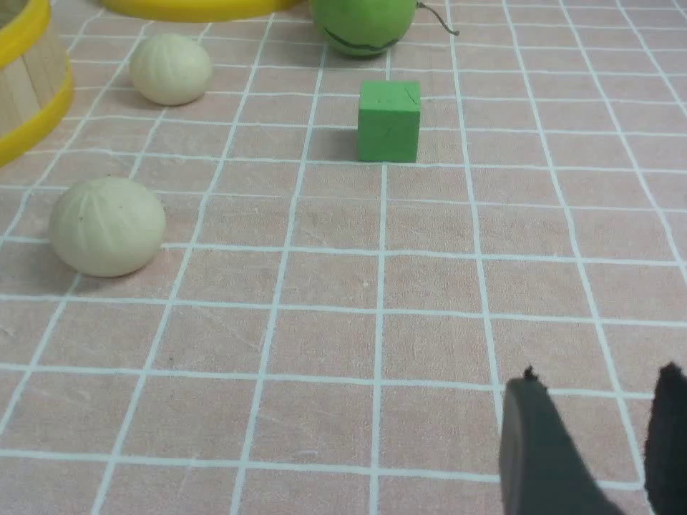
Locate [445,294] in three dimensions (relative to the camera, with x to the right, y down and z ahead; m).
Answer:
(0.048, 0.017, 0.304)

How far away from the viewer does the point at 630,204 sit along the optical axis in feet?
1.160

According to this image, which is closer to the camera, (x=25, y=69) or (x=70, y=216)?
(x=70, y=216)

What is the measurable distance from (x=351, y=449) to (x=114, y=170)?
0.766ft

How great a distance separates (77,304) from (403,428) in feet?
0.533

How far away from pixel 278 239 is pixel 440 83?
19.8cm

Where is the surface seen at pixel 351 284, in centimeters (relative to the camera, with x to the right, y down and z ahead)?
(0.4, 1.3, 31.0)

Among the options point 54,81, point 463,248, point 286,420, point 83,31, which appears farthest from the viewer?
point 83,31

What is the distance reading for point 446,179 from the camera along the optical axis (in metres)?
0.374

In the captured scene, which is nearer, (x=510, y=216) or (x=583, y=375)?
(x=583, y=375)

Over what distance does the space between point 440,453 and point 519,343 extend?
66mm

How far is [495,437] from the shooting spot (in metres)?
0.246

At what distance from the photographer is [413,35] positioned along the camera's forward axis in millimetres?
526

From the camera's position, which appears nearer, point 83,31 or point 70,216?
point 70,216

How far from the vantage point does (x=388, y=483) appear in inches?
9.14

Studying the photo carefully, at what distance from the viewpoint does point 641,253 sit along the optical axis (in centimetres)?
32.3

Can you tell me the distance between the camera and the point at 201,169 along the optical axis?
1.262 feet

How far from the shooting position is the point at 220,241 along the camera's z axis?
335 mm

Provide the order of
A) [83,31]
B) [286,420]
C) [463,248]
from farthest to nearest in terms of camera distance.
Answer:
1. [83,31]
2. [463,248]
3. [286,420]

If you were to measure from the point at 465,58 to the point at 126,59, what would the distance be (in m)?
0.257

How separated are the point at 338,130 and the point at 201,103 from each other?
0.101 m

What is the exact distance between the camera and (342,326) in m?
0.290

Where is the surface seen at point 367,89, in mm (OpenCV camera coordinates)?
(14, -99, 382)
